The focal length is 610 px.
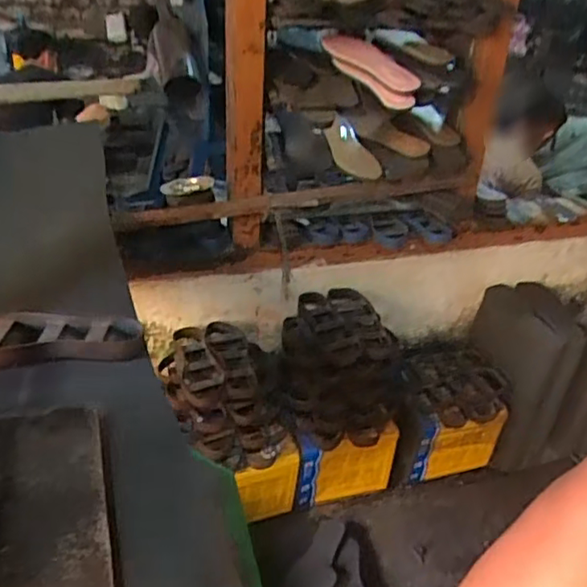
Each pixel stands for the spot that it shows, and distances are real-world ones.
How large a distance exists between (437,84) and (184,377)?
807 mm

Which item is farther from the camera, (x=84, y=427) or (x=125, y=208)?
(x=125, y=208)

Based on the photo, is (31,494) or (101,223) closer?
(31,494)

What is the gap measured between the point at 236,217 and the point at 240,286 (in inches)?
7.51

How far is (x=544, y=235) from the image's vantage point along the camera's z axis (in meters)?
1.639

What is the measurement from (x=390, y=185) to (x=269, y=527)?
0.881 m

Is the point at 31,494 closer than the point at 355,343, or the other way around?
the point at 31,494

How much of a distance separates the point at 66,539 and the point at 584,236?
1565mm

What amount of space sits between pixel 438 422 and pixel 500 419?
0.186 metres

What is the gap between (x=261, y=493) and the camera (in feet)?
4.625

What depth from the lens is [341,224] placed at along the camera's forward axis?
1.395m

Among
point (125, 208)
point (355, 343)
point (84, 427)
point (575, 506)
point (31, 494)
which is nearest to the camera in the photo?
point (575, 506)

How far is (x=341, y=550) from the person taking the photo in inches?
56.08

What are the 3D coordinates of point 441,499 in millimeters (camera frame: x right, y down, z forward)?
(385, 536, 1597)

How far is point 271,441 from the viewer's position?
4.564 ft

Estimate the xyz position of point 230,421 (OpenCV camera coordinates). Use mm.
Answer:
(-137, 277, 1330)

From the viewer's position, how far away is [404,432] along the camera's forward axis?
4.952 ft

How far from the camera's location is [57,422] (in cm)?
58.1

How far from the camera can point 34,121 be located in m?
2.183

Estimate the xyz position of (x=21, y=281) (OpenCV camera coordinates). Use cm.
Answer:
(-66.1, -2.8, 149.2)

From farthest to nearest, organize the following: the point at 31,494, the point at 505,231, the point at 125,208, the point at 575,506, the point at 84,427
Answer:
the point at 505,231 > the point at 125,208 > the point at 84,427 > the point at 31,494 > the point at 575,506

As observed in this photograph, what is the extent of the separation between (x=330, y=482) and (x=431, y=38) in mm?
1040

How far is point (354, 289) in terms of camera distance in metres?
1.513
